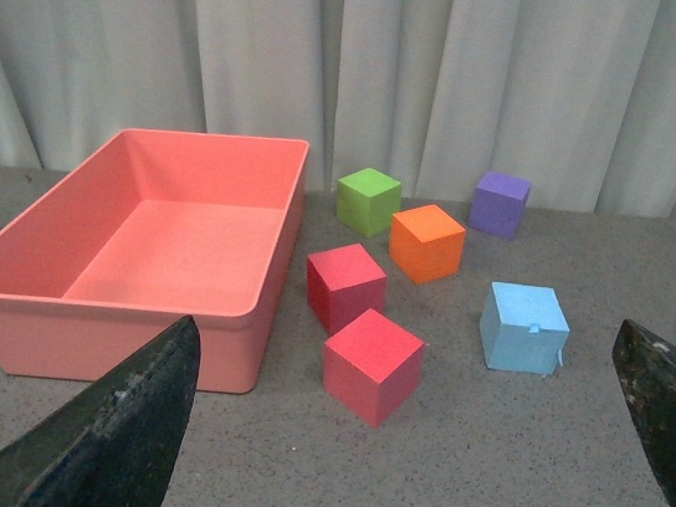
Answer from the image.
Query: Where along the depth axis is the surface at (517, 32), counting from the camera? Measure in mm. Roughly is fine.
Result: 603
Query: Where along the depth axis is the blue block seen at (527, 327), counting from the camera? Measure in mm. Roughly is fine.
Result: 424
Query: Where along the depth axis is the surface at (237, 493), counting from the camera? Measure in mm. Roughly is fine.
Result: 355
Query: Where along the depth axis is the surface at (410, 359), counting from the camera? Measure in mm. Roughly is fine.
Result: 397
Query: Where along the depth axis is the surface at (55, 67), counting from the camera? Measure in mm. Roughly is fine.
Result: 696
